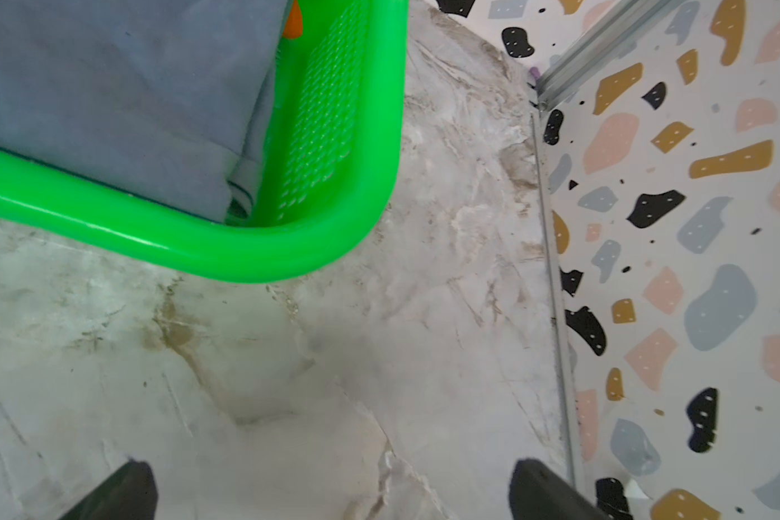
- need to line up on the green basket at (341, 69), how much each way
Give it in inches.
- Right by 0.0 inches; up by 3.4 inches.
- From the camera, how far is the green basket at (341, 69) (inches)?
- About 8.3 inches.
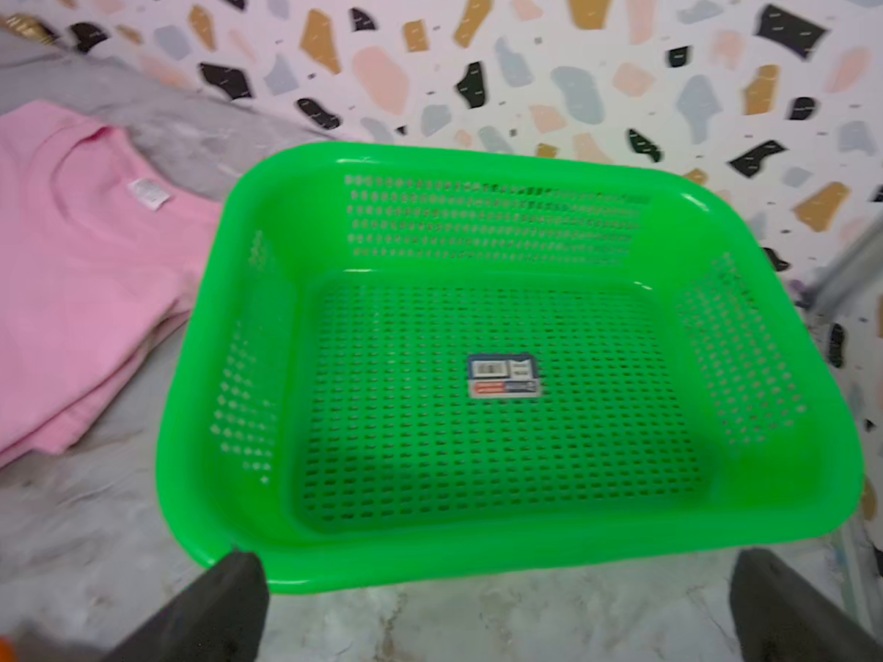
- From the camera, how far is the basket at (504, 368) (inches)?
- About 14.9 inches.
